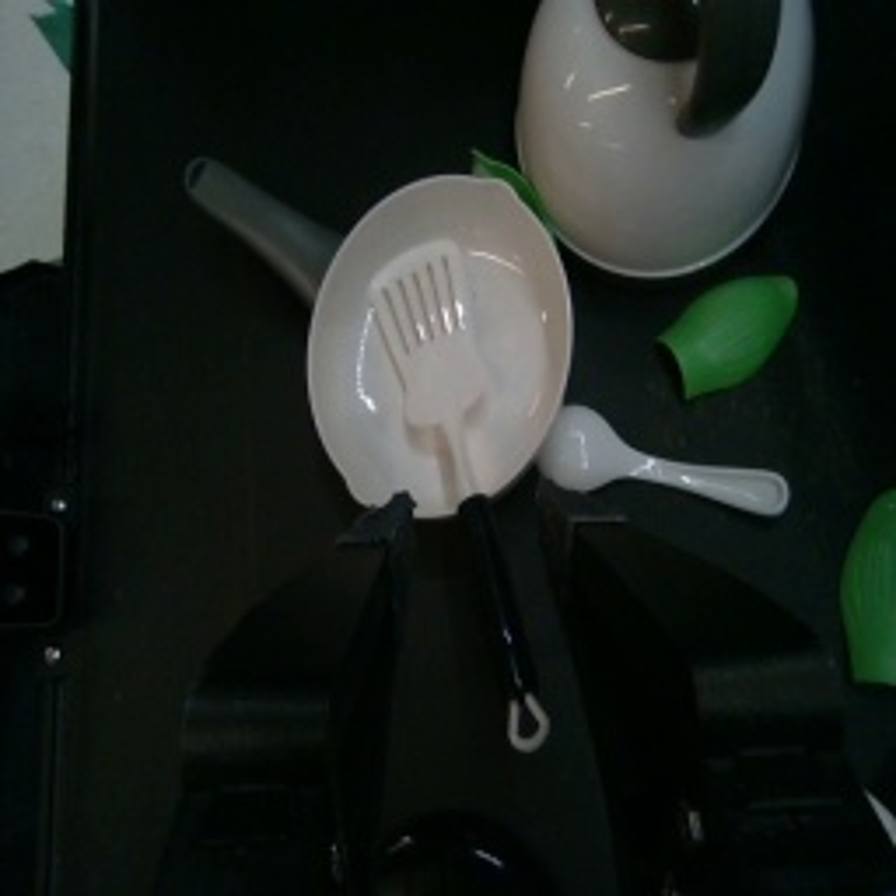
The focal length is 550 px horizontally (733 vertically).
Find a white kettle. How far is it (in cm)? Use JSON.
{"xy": [666, 124], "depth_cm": 20.4}
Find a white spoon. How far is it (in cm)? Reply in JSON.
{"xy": [586, 449], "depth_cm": 24.0}
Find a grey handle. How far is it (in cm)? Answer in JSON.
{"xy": [250, 211], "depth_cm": 28.5}
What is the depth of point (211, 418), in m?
0.297
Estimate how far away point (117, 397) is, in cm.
31.3
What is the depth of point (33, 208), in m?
1.267
